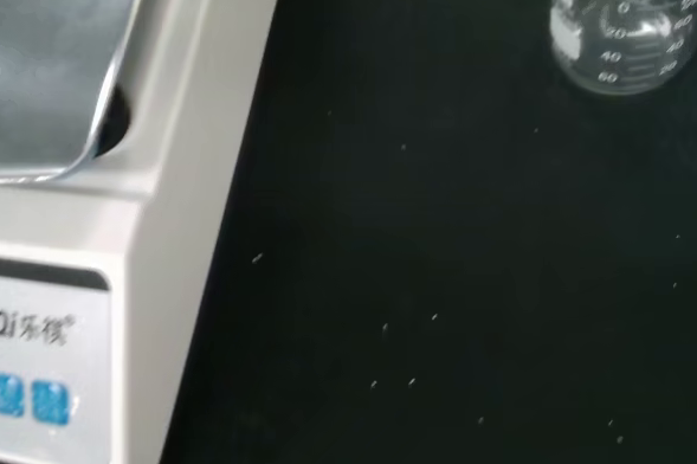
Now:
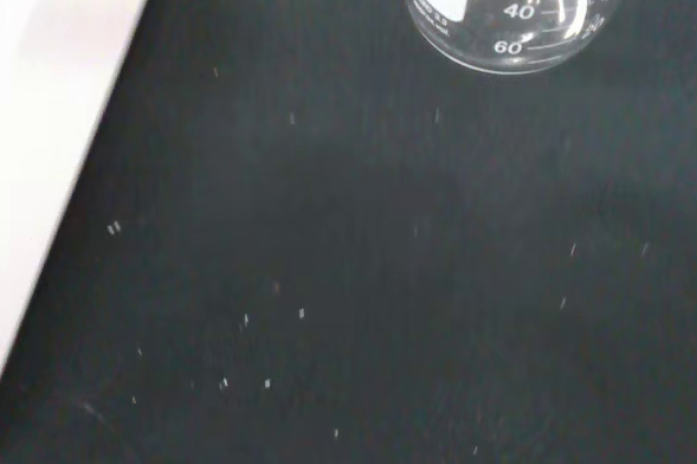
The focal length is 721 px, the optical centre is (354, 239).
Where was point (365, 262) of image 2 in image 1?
[487, 267]
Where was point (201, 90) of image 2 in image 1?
[317, 129]
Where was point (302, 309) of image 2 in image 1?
[436, 314]
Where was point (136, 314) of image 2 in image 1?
[288, 332]
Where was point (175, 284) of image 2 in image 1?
[319, 303]
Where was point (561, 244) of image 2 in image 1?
[667, 234]
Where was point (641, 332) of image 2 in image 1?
out of view
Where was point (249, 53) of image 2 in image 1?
[355, 91]
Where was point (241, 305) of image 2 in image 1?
[381, 316]
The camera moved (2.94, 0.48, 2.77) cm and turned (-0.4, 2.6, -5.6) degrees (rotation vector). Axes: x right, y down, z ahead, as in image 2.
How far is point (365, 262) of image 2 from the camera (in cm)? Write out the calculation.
In image 1: (487, 267)
Lens distortion: small
With the camera's turn undone = (487, 267) rotated by (0.4, -2.6, 5.6) degrees = (450, 273)
Parallax in x = 450 - 365 = 85 px
Pixels from centre = 450 - 354 = 96 px
Depth = (focal length * move right - pixels from centre * move ahead) / parallax = (721 * 2.94 - 96 * 2.77) / 85 = (2119.74 - 265.92) / 85 = 1853.82 / 85 = 21.8 cm
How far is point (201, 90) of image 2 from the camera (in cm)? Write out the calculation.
In image 1: (317, 129)
Lens distortion: small
With the camera's turn undone = (317, 129) rotated by (0.4, -2.6, 5.6) degrees = (295, 119)
Parallax in x = 295 - 201 = 94 px
Pixels from centre = 295 - 354 = -59 px
Depth = (focal length * move right - pixels from centre * move ahead) / parallax = (721 * 2.94 - (-59) * 2.77) / 94 = (2119.74 - (-163.43)) / 94 = 2283.17 / 94 = 24.3 cm
